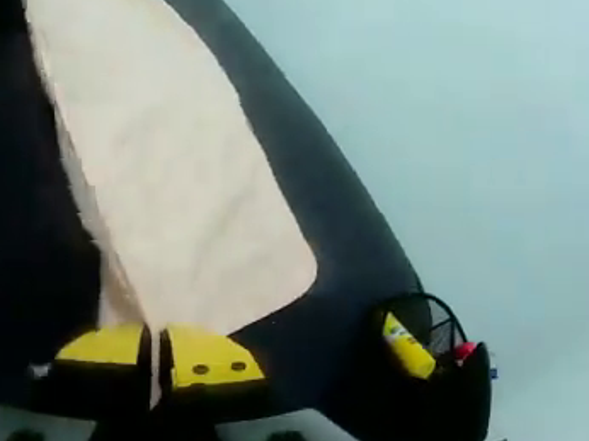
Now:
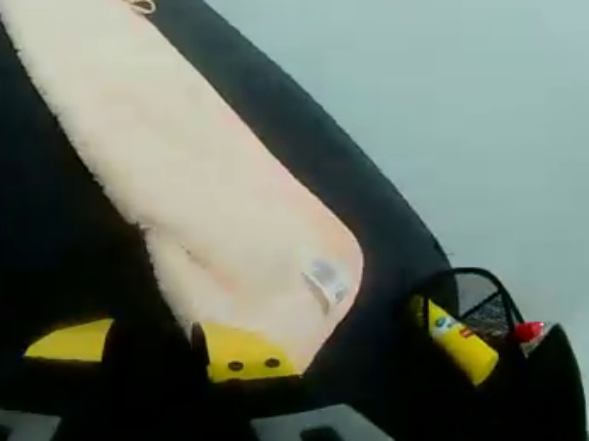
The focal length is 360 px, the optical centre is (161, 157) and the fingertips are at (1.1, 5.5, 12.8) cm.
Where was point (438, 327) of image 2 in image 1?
[391, 334]
